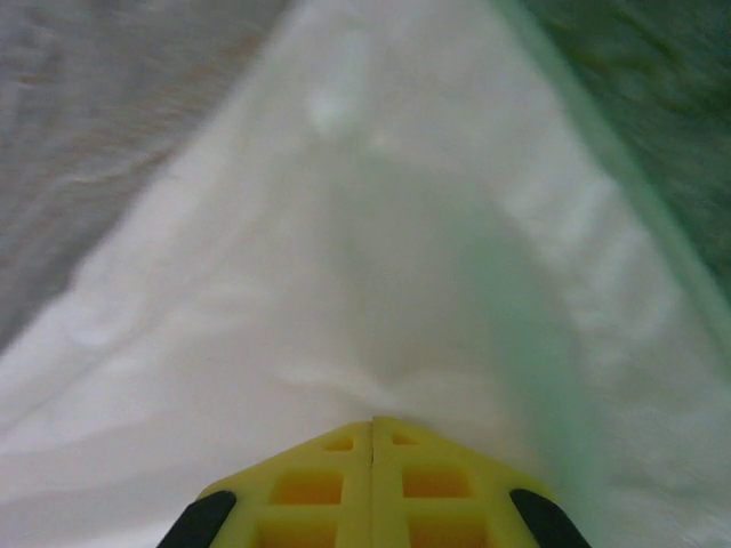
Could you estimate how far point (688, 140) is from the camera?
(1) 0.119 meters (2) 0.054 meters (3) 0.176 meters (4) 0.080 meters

(4) 0.080 meters

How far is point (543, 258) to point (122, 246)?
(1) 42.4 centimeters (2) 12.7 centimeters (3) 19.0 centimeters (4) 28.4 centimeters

(2) 12.7 centimeters

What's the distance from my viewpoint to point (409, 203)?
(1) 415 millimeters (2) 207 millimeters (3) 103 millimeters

(3) 103 millimeters

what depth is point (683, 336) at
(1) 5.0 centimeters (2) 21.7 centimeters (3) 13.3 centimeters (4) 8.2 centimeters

(4) 8.2 centimeters

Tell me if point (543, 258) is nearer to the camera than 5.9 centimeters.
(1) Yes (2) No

(2) No

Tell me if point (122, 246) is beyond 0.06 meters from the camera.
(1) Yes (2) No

(1) Yes

